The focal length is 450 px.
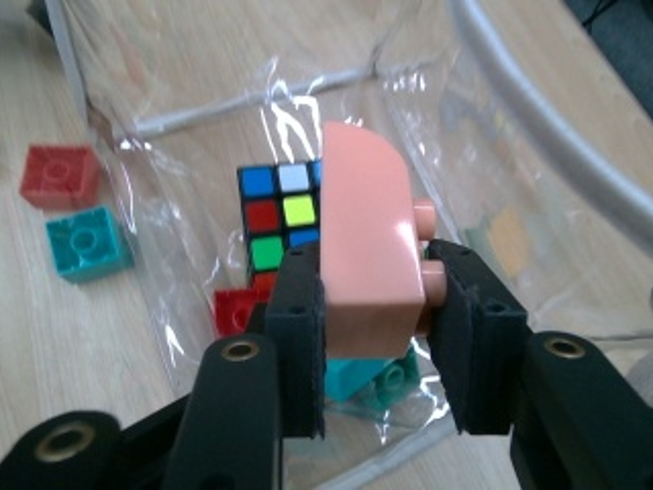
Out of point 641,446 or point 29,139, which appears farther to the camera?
point 29,139

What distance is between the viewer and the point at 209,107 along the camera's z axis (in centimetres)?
29.8

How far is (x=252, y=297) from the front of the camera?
0.24 m

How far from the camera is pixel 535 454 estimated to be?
65 mm

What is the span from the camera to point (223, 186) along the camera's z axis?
0.28 meters

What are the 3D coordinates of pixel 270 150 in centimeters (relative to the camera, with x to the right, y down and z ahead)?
(-3.7, -6.3, 29.7)

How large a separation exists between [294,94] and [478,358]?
0.906 ft

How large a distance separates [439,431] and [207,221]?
0.18 metres

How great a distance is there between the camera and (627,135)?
348 mm

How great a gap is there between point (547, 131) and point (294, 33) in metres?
0.29

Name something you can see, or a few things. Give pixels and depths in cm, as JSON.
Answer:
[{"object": "pink rounded brick", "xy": [368, 229], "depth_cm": 8.9}, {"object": "colour puzzle cube", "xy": [278, 215], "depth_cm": 21.8}]

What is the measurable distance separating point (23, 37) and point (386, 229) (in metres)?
0.33

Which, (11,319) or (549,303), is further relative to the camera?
(549,303)

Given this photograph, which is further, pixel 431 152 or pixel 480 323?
pixel 431 152

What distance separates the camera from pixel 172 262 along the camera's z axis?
0.859 feet

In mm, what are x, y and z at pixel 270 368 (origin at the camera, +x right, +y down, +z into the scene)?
(-8, 18, 64)

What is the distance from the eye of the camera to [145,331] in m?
0.25

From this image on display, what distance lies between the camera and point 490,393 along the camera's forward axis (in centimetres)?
7.3
